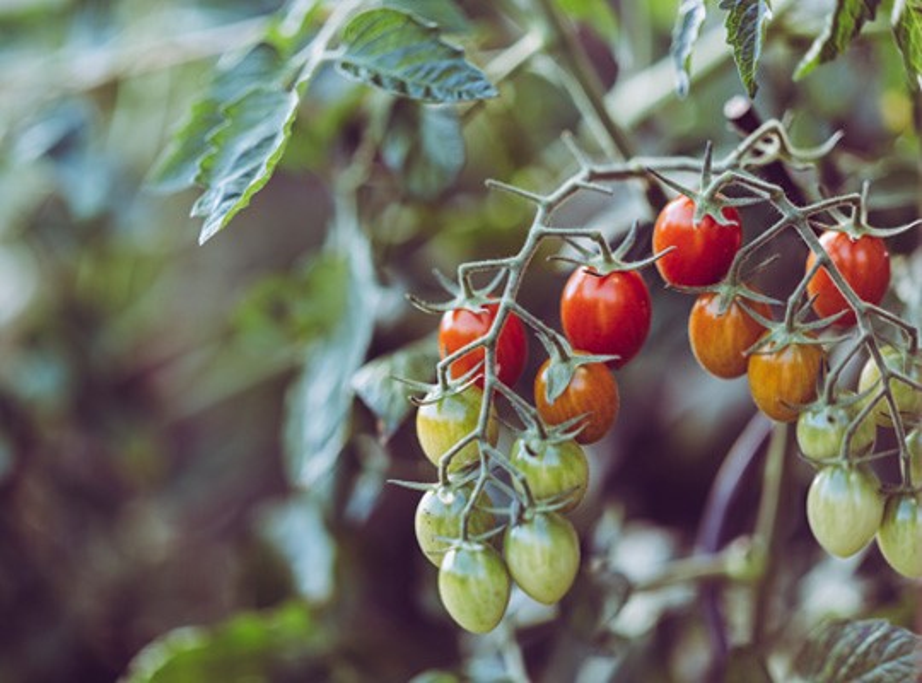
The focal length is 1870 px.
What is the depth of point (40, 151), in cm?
86.4
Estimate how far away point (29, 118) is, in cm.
88.6
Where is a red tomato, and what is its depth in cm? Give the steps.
Position in the image: (606, 313)
Edge pixels: (567, 280), (642, 344)
Size in the image = √((642 − 567)² + (344 − 280)²) = 99 px
Real size ≈ 2.9 cm
Depth = focal length × real size / size in the image = 1870 × 2.9 / 99 = 54.8 cm
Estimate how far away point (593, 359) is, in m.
0.548
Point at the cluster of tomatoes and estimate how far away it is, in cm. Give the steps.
Position in the image: (801, 378)
Edge pixels: (682, 197), (921, 576)
Size in the image = √((921 − 682)² + (576 − 197)²) = 448 px
Real size ≈ 12.8 cm
Depth = focal length × real size / size in the image = 1870 × 12.8 / 448 = 53.4 cm
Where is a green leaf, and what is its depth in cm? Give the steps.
Position in the image: (333, 359)
Edge pixels: (306, 485), (354, 209)
Size in the image = √((354 − 306)² + (485 − 209)²) = 280 px
Real size ≈ 10.6 cm
Depth = focal length × real size / size in the image = 1870 × 10.6 / 280 = 70.8 cm
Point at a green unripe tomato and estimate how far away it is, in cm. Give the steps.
Position in the image: (543, 555)
Edge pixels: (536, 513), (548, 603)
Size in the image = √((548 − 536)² + (603 − 513)²) = 91 px
Real size ≈ 2.6 cm
Depth = focal length × real size / size in the image = 1870 × 2.6 / 91 = 53.4 cm
